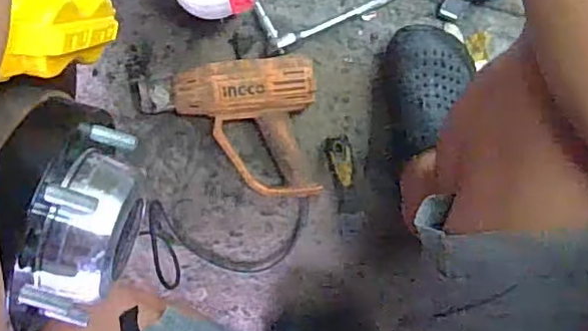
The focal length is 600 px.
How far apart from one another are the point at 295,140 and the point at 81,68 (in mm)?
318

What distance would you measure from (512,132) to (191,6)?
463 mm

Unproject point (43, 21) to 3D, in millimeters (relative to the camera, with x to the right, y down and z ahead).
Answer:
(-150, -86, 342)

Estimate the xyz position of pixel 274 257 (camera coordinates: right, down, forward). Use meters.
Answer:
(-0.028, 0.129, 0.861)

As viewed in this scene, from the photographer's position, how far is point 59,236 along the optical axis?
1.269 ft

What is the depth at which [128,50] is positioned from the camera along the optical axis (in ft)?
2.678

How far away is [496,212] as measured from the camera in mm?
430

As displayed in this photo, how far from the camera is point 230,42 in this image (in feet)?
2.661

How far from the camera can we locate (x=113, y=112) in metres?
0.822

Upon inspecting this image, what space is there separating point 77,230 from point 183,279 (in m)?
0.487

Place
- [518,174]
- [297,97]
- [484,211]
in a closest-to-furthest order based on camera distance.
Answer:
1. [518,174]
2. [484,211]
3. [297,97]

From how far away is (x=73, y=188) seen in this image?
1.299 ft

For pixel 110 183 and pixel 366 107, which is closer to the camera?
pixel 110 183

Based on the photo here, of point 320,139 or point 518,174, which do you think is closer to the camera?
point 518,174

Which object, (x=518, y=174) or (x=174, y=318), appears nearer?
(x=518, y=174)

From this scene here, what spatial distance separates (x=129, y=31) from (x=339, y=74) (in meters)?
0.301

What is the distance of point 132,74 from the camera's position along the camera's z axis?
81.7 cm

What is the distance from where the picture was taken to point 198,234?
860mm

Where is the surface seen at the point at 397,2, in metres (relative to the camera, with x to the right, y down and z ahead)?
(0.143, -0.227, 0.829)

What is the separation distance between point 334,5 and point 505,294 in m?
0.508

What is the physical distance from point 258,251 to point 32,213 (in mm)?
507

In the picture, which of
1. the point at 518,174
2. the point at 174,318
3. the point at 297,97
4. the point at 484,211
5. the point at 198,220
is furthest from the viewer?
the point at 198,220

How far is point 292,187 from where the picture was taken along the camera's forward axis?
0.829 m
